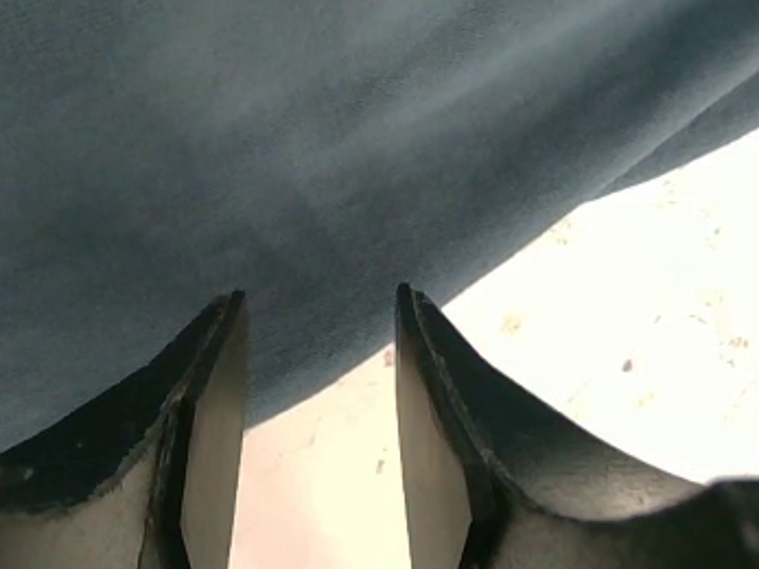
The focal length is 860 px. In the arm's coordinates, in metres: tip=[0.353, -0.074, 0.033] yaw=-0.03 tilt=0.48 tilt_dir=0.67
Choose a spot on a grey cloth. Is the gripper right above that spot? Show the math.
Grey cloth: pixel (57, 9)
Spot straight below the gripper: (285, 262)
Gap right in the image ~ -0.034 m
Gap up in the image ~ 0.061 m
Image right, in the arm's axes = (cos(yaw), sin(yaw)) = (cos(-0.03), sin(-0.03)) = (1.000, -0.030)
Image up, in the arm's axes = (-sin(yaw), cos(yaw)) = (0.030, 1.000)
Move = gap right * image right + gap up * image up = -0.034 * (1.000, -0.030) + 0.061 * (0.030, 1.000) = (-0.032, 0.062) m
Goal = tip + move = (0.353, -0.074) + (-0.032, 0.062) = (0.321, -0.012) m
Distance to move = sqrt((-0.032)**2 + 0.062**2) = 0.070 m
Lined up (within 0.02 m)? 0.070 >= 0.02, so no
